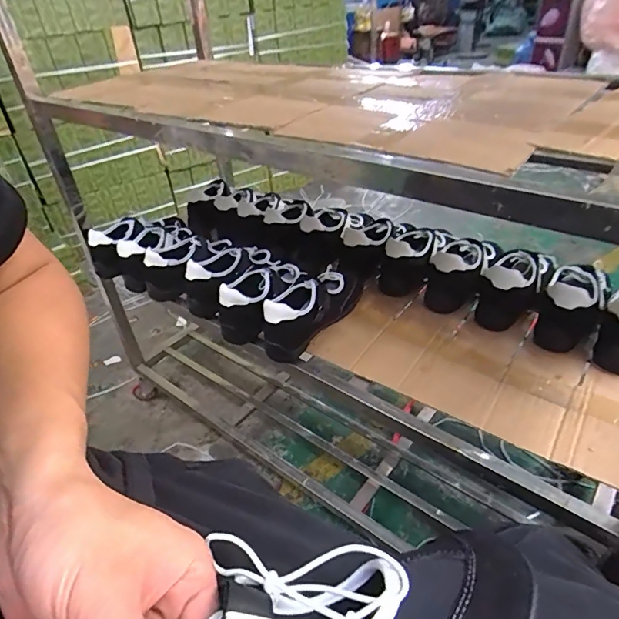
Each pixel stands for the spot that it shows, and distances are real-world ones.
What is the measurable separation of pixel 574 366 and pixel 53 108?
3.501 feet

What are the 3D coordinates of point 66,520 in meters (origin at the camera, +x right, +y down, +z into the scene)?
(-0.105, 0.091, 0.193)

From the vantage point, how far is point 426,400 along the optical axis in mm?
652

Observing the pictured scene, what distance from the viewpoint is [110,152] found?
2.139m

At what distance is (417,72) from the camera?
0.845 meters

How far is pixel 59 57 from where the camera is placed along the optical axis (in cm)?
181.4

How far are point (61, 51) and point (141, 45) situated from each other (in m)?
0.340

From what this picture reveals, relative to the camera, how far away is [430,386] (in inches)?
27.00

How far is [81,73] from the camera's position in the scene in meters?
1.823

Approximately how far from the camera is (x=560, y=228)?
0.360 m

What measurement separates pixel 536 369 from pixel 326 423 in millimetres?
663

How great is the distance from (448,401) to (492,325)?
0.716 ft

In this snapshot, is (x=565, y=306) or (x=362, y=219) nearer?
(x=565, y=306)

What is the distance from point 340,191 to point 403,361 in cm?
225.2

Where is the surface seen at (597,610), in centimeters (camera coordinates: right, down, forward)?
(18.5, 19.3, 28.7)

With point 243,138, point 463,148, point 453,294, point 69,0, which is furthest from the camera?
point 69,0

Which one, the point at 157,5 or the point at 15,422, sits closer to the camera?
the point at 15,422

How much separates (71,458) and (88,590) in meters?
0.074

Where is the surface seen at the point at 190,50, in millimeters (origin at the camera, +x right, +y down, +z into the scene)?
(-563, -1227, 2115)

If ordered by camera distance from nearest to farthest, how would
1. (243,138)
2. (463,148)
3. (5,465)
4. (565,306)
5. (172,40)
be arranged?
(5,465)
(463,148)
(243,138)
(565,306)
(172,40)

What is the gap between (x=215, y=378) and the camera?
4.157 feet

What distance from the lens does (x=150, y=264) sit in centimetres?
87.9

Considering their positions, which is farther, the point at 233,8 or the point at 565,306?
the point at 233,8
